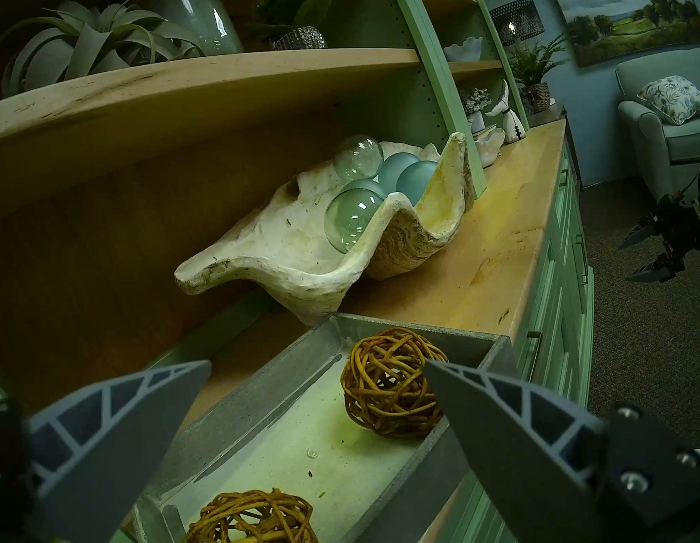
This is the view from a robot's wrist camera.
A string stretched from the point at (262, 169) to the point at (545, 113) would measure 206.7 centimetres.
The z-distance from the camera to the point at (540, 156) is 90.3 centimetres.
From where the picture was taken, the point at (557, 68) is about 233.5 centimetres away.
